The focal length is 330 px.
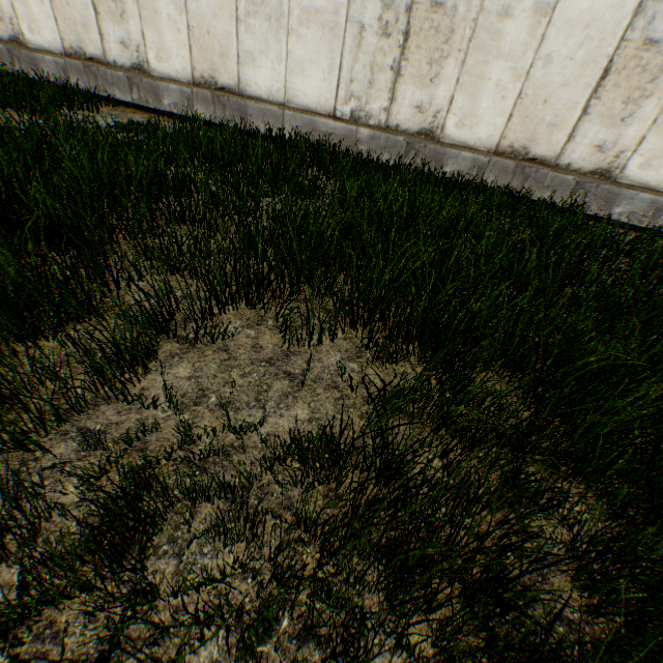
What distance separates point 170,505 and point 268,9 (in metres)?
9.14

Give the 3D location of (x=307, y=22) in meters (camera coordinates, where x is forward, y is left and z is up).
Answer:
(6.81, 0.50, 6.35)

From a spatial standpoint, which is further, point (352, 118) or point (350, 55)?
point (352, 118)

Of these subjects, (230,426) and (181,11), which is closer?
(230,426)

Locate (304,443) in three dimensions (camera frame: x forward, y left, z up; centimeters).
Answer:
(218, 18, -74)

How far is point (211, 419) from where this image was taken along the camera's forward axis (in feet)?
7.70

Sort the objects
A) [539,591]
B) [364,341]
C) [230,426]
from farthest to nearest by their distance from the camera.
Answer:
1. [364,341]
2. [230,426]
3. [539,591]

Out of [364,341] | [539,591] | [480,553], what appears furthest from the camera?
[364,341]

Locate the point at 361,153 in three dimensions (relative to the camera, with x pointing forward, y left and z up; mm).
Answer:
(7309, -651, 3917)

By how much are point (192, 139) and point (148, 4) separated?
426 centimetres

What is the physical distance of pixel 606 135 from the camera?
651 centimetres

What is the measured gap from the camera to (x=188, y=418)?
7.63 feet

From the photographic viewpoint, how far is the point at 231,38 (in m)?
7.35

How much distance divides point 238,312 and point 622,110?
809cm

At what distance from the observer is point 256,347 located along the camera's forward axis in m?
2.94

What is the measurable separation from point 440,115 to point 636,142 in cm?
377

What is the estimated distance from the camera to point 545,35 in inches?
235

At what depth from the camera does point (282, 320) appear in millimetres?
3041

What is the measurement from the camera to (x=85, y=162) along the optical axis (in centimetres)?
421

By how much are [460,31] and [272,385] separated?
7.63 m

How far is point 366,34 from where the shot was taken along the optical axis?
6.66m

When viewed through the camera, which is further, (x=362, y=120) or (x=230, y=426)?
(x=362, y=120)

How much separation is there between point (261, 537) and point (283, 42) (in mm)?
9069
